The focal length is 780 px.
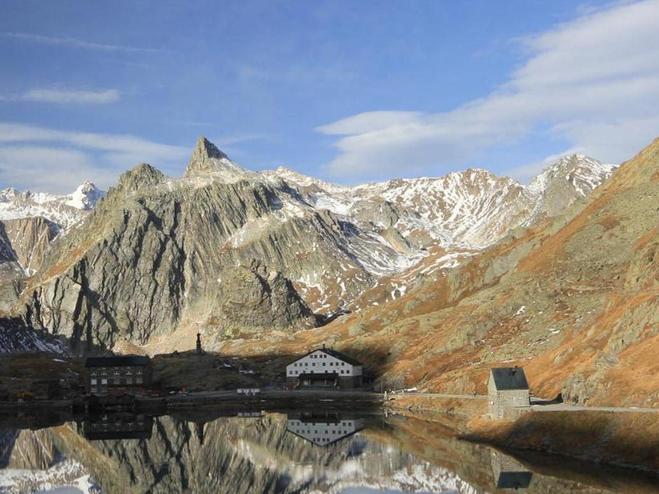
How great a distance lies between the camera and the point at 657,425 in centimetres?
7706

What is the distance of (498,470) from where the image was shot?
80.2m

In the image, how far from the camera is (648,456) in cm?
7469

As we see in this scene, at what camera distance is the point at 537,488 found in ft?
232

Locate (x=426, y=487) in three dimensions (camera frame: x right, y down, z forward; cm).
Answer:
(872, 2228, 7352)

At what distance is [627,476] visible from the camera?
72.4 meters

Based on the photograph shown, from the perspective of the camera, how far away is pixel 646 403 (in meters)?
82.4

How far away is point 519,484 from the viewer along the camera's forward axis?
73.2m

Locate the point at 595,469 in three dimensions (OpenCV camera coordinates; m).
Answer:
(24.57, 20.93, 76.70)

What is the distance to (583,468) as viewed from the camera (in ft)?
254

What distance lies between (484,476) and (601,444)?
41.7 feet

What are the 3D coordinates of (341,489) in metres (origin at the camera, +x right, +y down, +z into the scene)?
(0.98, 23.45, 75.75)

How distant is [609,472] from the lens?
74636 millimetres
